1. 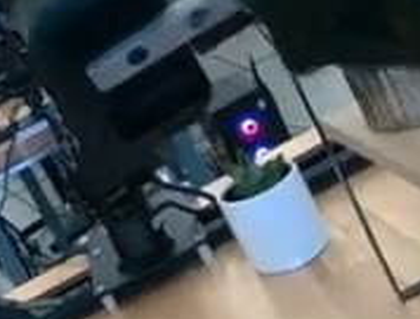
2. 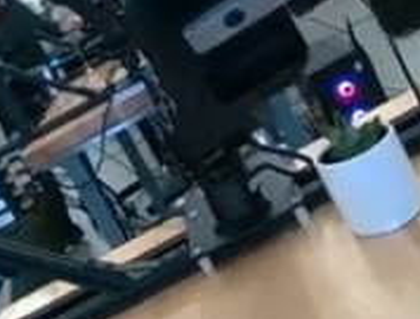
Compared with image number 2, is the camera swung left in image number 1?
No.

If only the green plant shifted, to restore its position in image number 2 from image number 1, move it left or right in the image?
Right.

